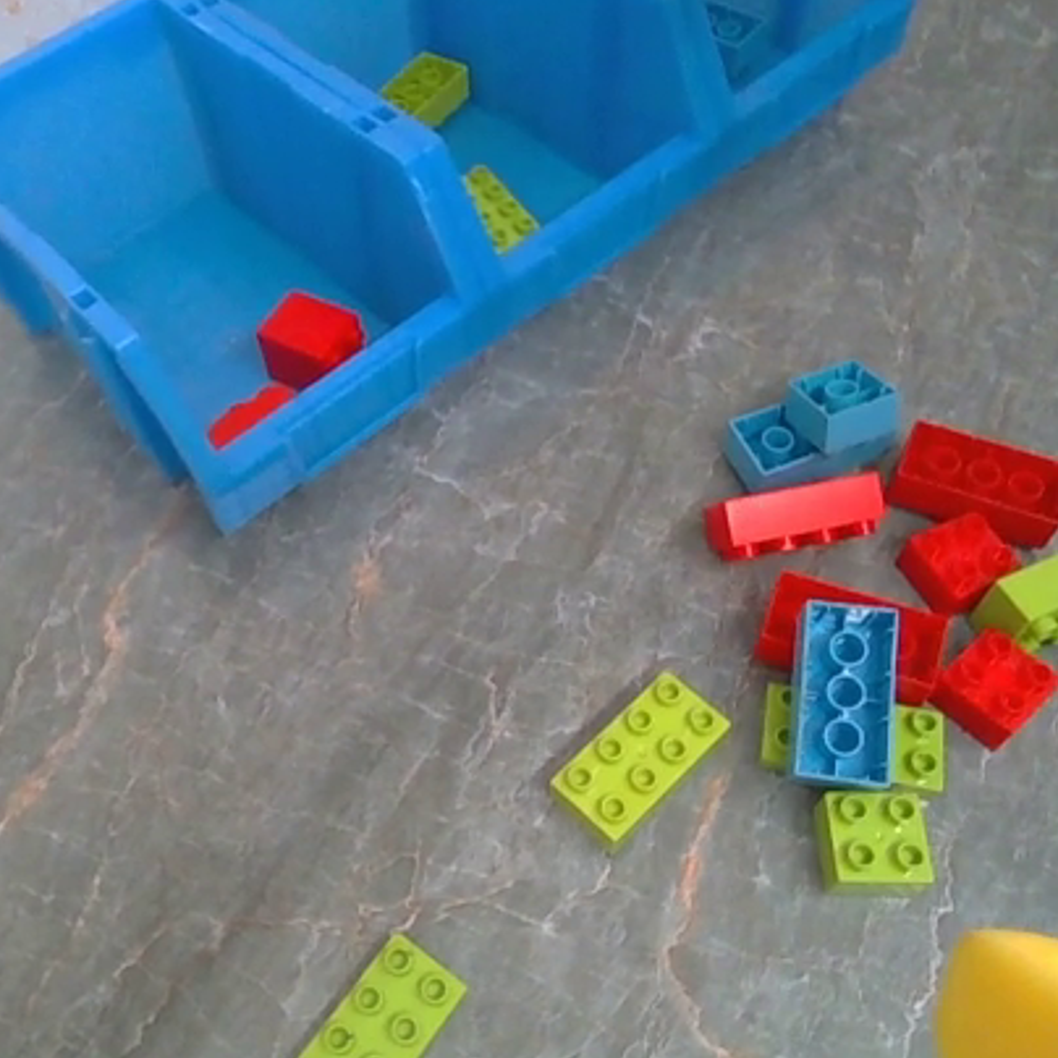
Toward the yellow-green brick at (433,87): must the light blue brick at (847,642) shift left or right in the frame?
left

Tell me whether the yellow-green brick at (433,87) needs to go down or up in the image to reach the light blue brick at (847,642).
down

Destination is the light blue brick at (847,642). Moving the yellow-green brick at (433,87) there: closer to the camera or farther from the camera?
closer

